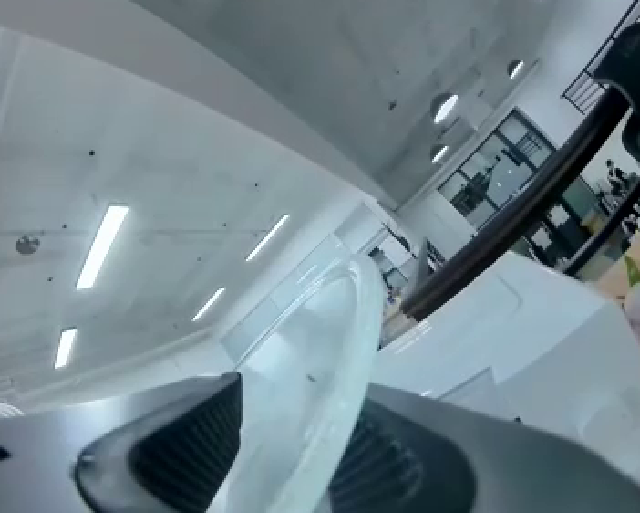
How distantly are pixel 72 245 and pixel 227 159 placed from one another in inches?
77.10

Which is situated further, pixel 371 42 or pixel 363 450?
pixel 371 42

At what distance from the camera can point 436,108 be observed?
340.8cm

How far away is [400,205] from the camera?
577.2 centimetres

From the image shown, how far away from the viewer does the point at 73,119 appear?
4.806 ft

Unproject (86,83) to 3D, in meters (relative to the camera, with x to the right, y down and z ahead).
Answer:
(-1.657, -1.267, 1.350)

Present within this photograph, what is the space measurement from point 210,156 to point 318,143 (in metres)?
1.369

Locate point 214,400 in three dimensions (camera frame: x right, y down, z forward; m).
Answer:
(-0.033, 0.047, 0.079)

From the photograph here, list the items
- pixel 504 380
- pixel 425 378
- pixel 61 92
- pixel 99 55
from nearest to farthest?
pixel 504 380
pixel 425 378
pixel 99 55
pixel 61 92

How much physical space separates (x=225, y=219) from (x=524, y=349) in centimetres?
385.5

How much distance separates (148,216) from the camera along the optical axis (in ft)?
8.771

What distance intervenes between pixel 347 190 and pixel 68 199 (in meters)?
4.217

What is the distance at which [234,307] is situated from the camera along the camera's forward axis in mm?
5775

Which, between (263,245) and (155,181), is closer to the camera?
(155,181)

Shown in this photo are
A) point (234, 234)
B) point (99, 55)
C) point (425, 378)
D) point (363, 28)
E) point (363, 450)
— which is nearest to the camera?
point (363, 450)

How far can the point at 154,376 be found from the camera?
14.519 feet

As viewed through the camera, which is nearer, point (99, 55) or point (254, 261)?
point (99, 55)

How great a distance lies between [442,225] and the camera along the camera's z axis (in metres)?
5.411

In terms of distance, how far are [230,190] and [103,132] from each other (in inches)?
67.94

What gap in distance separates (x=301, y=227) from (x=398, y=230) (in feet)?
5.838

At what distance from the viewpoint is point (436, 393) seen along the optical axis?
221 mm

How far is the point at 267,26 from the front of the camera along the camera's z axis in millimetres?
1613

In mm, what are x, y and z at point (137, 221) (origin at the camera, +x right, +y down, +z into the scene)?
(-1993, -372, 2606)
